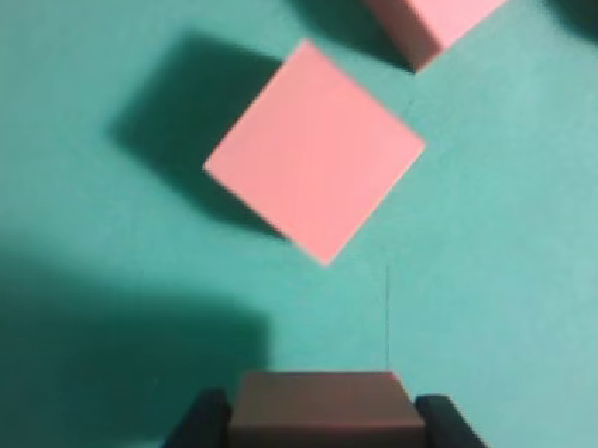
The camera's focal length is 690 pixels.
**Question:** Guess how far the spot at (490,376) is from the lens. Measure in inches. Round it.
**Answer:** Approx. 6 inches

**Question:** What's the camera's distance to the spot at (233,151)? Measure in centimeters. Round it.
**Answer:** Approx. 13 centimeters

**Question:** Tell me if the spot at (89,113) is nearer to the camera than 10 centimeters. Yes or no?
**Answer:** No

